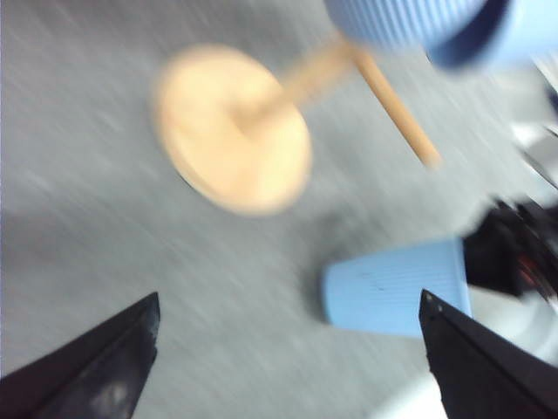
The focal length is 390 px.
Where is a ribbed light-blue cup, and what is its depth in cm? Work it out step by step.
Location: (370, 292)
Endpoints: (388, 252), (404, 335)
Size in the image = √((404 − 388)² + (335 − 252)²) = 85 px
Actual size ≈ 6.1 cm
Depth = focal length × actual size / size in the image = 390 × 6.1 / 85 = 28.0 cm
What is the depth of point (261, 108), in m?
0.32
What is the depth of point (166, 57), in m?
0.34
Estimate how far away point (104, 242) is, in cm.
26.4
